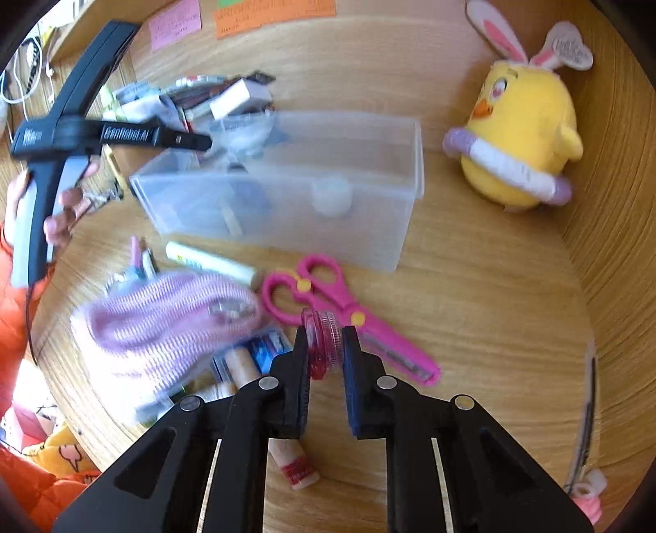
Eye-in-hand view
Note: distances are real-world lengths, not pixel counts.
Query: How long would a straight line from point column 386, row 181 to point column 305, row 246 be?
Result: Approximately 14.0 cm.
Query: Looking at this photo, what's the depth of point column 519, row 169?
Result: Estimated at 15.1 cm.
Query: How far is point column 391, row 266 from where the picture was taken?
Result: Around 18.1 cm.
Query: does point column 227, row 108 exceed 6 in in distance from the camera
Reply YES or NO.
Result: YES
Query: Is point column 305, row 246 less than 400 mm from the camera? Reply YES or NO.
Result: YES
